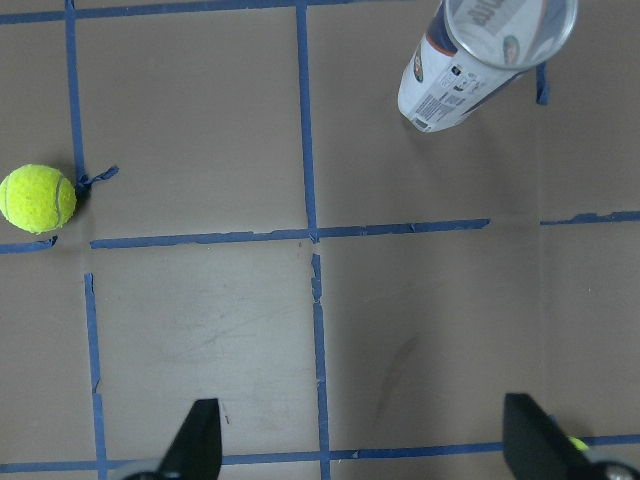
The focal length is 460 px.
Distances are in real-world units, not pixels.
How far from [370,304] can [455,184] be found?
0.155m

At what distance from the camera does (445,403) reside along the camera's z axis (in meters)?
0.498

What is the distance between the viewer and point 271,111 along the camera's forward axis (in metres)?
0.484

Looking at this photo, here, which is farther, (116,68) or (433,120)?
(116,68)

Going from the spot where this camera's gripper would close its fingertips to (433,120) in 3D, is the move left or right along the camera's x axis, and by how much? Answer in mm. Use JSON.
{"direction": "right", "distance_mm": 88}

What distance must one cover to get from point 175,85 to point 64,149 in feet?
0.445

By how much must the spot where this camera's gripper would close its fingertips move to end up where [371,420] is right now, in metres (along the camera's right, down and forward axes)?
(0.039, 0.138, 0.339)

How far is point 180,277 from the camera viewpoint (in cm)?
49.4

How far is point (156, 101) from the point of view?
1.588 ft

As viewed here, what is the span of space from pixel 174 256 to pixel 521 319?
1.232ft

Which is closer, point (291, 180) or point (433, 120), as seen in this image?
point (433, 120)

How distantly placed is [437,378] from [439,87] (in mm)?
305

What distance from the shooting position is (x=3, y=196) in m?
0.432

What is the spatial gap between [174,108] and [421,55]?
0.265m

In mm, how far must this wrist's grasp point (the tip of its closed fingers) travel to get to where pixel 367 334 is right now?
339

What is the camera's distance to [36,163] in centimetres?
48.8

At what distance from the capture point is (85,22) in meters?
0.480

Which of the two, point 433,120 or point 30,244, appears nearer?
point 433,120

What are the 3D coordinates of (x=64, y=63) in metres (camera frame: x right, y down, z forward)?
(-0.272, -0.184, 0.482)

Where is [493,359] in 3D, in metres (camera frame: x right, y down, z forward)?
(0.181, 0.129, 0.495)

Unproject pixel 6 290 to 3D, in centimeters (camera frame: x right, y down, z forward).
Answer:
(-34.2, 5.5, 49.6)

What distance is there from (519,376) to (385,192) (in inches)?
9.62

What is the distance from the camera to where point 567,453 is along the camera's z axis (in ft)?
0.363

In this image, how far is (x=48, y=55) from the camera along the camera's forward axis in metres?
0.482

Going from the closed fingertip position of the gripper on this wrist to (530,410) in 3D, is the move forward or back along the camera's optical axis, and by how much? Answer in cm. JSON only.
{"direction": "back", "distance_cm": 2.9}
